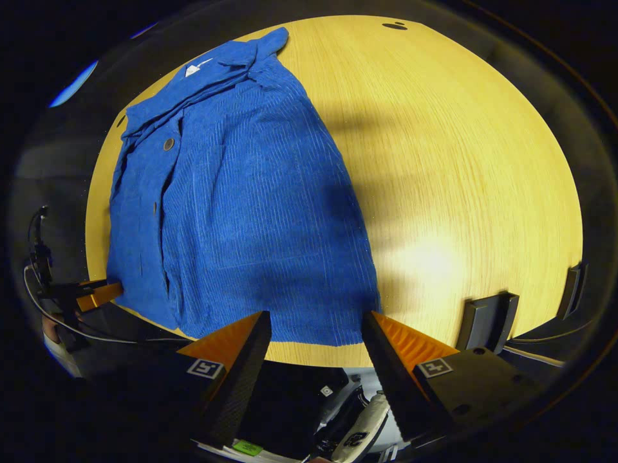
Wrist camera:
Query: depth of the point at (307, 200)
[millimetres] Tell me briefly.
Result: Roughly 166 millimetres.
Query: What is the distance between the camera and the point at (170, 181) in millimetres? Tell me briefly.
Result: It's 214 millimetres away.
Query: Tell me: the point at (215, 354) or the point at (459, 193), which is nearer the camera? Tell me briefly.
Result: The point at (215, 354), I think.
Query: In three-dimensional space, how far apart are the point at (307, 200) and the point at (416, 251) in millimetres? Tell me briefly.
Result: approx 101 millimetres
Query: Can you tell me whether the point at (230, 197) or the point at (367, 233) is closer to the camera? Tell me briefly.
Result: The point at (367, 233).
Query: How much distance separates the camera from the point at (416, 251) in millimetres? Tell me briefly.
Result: Depth: 150 millimetres.
